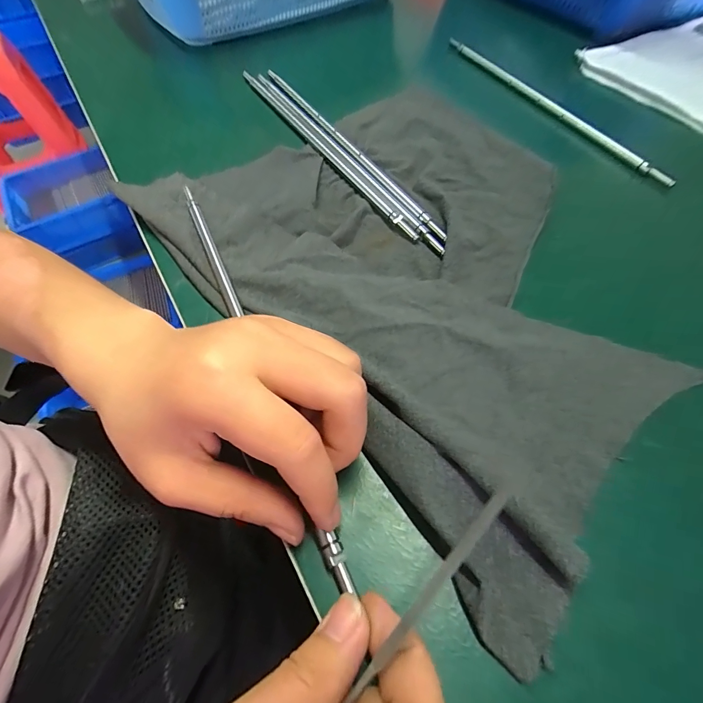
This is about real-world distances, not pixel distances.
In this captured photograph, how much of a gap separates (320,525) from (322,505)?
0.012m

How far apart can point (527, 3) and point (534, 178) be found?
0.340 m

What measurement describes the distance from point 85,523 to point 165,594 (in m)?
0.067

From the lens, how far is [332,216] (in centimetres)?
26.2

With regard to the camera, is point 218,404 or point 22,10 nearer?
point 218,404

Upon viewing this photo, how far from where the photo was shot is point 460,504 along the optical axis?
152 mm

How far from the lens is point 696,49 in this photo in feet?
1.192

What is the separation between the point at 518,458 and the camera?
0.553 feet

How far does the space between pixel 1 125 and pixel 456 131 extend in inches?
60.20

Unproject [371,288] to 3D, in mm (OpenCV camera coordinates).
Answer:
(12, -36, 218)

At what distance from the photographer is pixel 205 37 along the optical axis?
390mm

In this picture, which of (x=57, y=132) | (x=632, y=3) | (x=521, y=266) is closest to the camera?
(x=521, y=266)

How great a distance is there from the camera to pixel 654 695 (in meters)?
0.240

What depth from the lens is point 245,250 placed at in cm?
24.5

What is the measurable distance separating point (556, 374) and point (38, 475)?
0.321 m

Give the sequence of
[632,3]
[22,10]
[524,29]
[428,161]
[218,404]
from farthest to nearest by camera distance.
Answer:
[22,10] > [524,29] > [632,3] > [428,161] > [218,404]

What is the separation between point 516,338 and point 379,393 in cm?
8.4

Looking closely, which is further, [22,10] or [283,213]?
[22,10]

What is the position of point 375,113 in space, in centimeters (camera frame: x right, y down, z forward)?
(2.1, -20.8, 32.9)

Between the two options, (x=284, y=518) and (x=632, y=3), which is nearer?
(x=284, y=518)

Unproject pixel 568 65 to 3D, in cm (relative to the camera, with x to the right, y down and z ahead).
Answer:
(22.3, -29.3, 38.6)

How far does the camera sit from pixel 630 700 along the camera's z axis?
0.244 m

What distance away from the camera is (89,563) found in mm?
223
